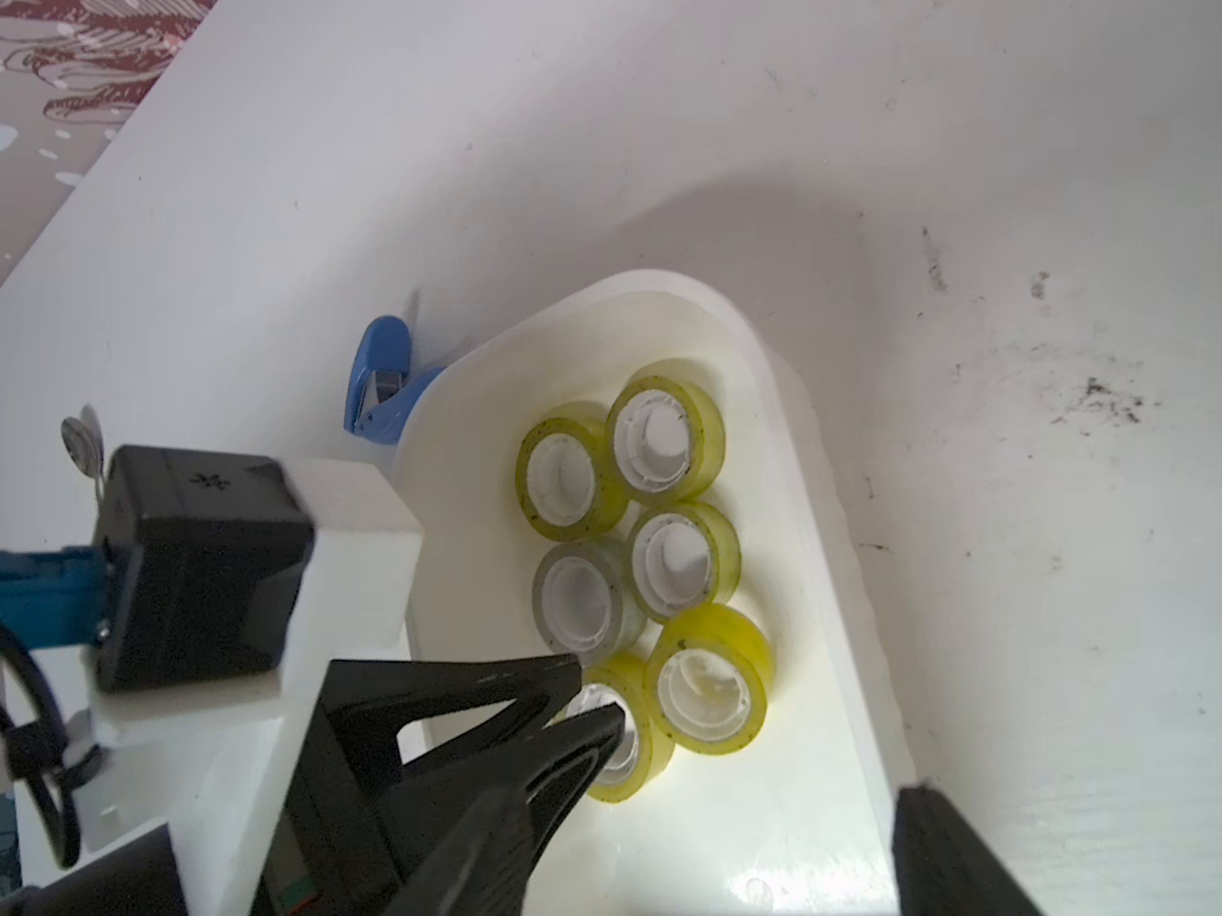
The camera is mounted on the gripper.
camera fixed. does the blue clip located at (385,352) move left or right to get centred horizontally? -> Right.
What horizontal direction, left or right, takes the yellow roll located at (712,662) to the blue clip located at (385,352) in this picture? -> Left.
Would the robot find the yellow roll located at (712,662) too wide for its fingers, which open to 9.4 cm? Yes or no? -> No.
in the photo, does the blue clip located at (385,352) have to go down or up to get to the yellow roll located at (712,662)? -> Down.
